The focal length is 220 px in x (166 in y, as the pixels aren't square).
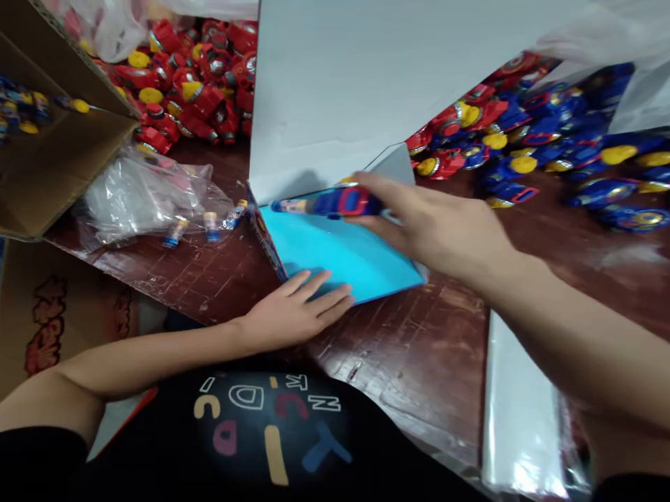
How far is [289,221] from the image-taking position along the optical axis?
34.8 cm

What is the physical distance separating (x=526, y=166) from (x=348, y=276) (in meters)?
0.43

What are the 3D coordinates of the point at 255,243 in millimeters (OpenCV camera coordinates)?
(-136, -17, 364)

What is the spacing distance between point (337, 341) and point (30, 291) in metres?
0.70

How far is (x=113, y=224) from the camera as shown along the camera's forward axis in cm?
24.5

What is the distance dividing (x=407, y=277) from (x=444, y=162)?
0.28 m

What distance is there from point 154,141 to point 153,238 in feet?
0.72

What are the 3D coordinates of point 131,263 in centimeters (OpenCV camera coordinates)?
(-33.0, 2.8, 27.8)

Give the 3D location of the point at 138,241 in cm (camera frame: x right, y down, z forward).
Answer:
(-32.4, -2.2, 28.7)

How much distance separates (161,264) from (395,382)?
1.500ft

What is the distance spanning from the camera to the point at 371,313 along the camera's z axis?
41.4 cm

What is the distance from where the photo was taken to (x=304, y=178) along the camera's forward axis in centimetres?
29.9

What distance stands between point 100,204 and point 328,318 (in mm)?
414

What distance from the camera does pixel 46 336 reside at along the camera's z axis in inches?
13.36

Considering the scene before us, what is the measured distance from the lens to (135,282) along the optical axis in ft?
0.90

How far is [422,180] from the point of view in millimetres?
522

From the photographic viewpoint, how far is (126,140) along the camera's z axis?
0.27m

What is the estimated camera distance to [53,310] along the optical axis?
361 millimetres
